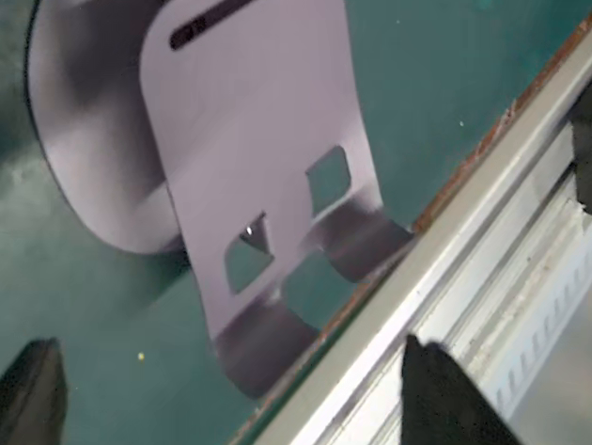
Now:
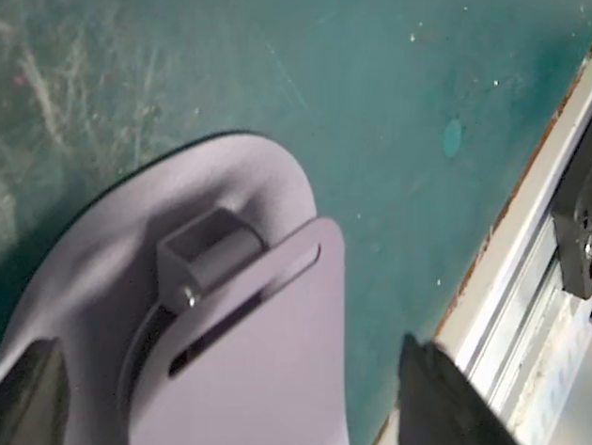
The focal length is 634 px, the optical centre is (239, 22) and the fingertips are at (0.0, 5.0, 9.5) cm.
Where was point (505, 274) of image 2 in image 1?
[520, 161]
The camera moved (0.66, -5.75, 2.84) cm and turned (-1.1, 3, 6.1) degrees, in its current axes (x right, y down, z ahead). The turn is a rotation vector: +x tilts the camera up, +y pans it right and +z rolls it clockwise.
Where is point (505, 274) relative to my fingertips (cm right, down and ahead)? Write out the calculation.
Same point in image 1: (520, 161)
Lens distortion: small
Without the rotation = (520, 161) rotated by (1.1, -3, -6.1) degrees = (492, 117)
Shift in y = 117 - 274 = -157 px
Pixels from centre = 117 - 22 = 95 px
Depth = (focal length * move down - pixels from centre * move ahead) / shift = (634 * (-5.75) - 95 * 2.84) / (-157) = (-3645.5 - 269.8) / (-157) = -3915.3 / (-157) = 24.9 cm
Right of the camera ≈ 10.5 cm
Down from the camera ≈ 9.3 cm
From the fingertips = (right, down, depth) - fingertips = (10.5, 9.3, 24.9) - (0.0, 5.0, 9.5) = (10.5, 4.3, 15.4) cm
Would the fingertips close on that exact spot? no
